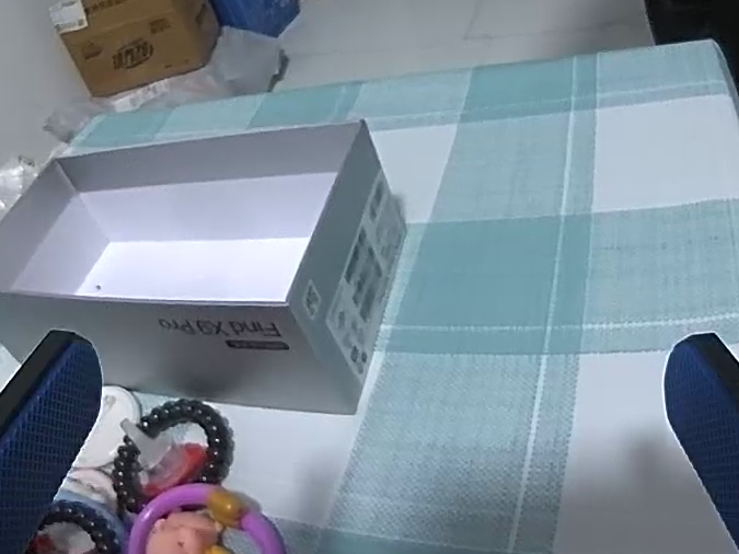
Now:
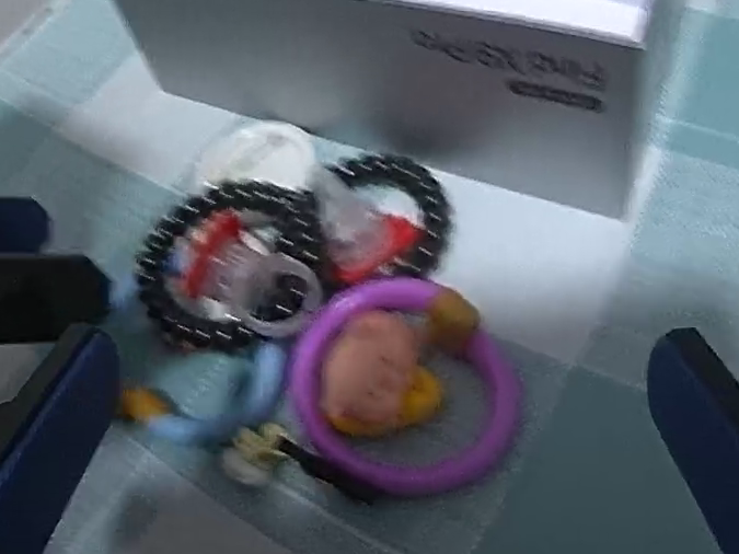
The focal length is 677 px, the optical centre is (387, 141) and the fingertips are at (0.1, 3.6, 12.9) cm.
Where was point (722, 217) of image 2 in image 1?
[431, 395]
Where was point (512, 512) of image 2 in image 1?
out of view
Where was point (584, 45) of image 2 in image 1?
[255, 312]
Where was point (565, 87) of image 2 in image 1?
[260, 339]
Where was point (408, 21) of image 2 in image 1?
[153, 313]
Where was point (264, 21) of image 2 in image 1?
[74, 320]
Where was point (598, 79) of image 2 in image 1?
[275, 330]
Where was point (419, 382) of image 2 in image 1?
out of view
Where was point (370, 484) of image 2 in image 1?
out of view
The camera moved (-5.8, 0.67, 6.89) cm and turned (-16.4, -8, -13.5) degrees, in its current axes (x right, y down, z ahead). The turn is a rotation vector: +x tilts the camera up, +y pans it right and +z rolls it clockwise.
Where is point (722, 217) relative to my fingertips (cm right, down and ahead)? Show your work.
In image 1: (431, 395)
Lens distortion: too large to triangulate
Estimated depth ≈ 17.0 cm
Right of the camera ≈ 9.2 cm
Down from the camera ≈ 2.1 cm
Offset = (right, down, depth) − fingertips = (9.2, 2.1, 17.0) − (0.1, 3.6, 12.9) = (9.1, -1.5, 4.1) cm
Between the fingers? no
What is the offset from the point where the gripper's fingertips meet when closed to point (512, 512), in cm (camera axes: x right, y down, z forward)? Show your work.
In image 1: out of view, so can't triangulate
Estimated depth ≈ 13.2 cm
Right of the camera ≈ 2.8 cm
Down from the camera ≈ 8.2 cm
Offset = (right, down, depth) − fingertips = (2.8, 8.2, 13.2) − (0.1, 3.6, 12.9) = (2.7, 4.6, 0.3) cm
Between the fingers? no
